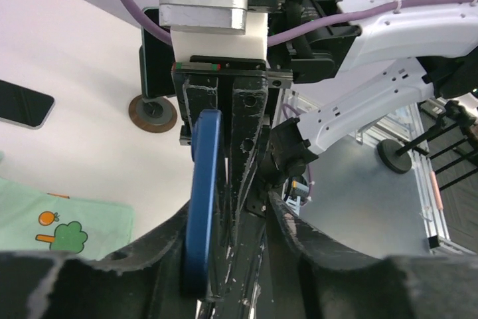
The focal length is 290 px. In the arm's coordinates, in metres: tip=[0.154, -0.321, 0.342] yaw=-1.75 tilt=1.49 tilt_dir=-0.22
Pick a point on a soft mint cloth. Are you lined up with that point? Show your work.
Soft mint cloth: pixel (10, 217)
Spot straight below the gripper: (148, 296)
Error right in the image: about -0.190 m
Error up in the image: about 0.077 m
Image right, in the arm's axes = (cos(yaw), sin(yaw)) = (cos(-1.75), sin(-1.75)) = (-0.178, -0.984)
Image up, in the arm's axes = (-sin(yaw), cos(yaw)) = (0.984, -0.178)
Move = error right * image right + error up * image up = -0.190 * (-0.178, -0.984) + 0.077 * (0.984, -0.178) = (0.110, 0.173) m
New position = tip + move = (0.154, -0.321) + (0.110, 0.173) = (0.264, -0.148) m
Length of the move = sqrt(0.110^2 + 0.173^2) = 0.205 m
Lined up (within 0.02 m)? 0.205 >= 0.02, so no
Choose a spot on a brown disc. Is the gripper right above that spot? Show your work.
Brown disc: pixel (155, 124)
Spot straight below the gripper: (148, 296)
Error right in the image: about -0.038 m (measured in the arm's xy plane; from this camera angle, the point appears right of the landing spot)
Error up in the image: about 0.298 m
Image right, in the arm's axes = (cos(yaw), sin(yaw)) = (cos(-1.75), sin(-1.75)) = (-0.178, -0.984)
Image up, in the arm's axes = (-sin(yaw), cos(yaw)) = (0.984, -0.178)
Move = error right * image right + error up * image up = -0.038 * (-0.178, -0.984) + 0.298 * (0.984, -0.178) = (0.300, -0.016) m
New position = tip + move = (0.154, -0.321) + (0.300, -0.016) = (0.454, -0.337) m
Length of the move = sqrt(0.300^2 + (-0.016)^2) = 0.300 m
Lined up (within 0.02 m)? 0.300 >= 0.02, so no
